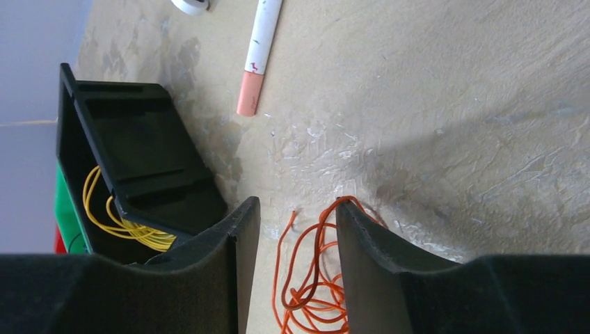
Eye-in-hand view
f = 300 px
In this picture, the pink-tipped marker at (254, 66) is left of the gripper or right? Left
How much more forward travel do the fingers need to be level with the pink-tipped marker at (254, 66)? 3.5 inches
